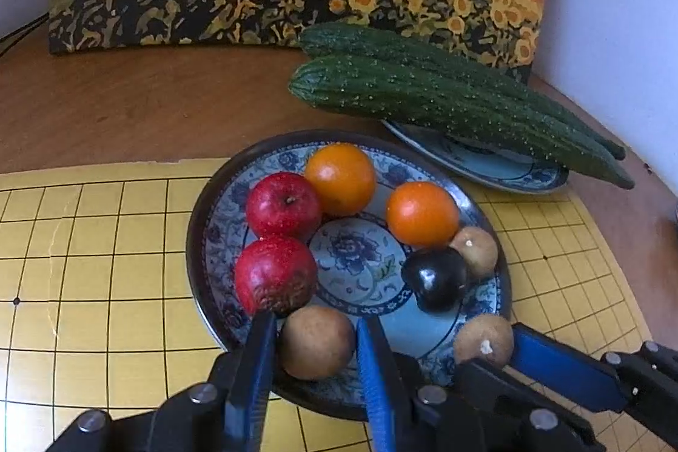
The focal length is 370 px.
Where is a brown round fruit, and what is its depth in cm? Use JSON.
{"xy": [316, 343], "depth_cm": 11.3}
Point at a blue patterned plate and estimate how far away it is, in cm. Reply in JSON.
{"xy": [491, 299], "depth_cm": 15.9}
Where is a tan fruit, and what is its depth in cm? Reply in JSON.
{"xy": [476, 250], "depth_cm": 15.5}
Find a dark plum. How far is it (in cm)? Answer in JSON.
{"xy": [433, 278], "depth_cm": 14.3}
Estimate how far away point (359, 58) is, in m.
0.187
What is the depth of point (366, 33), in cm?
21.8
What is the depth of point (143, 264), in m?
0.149
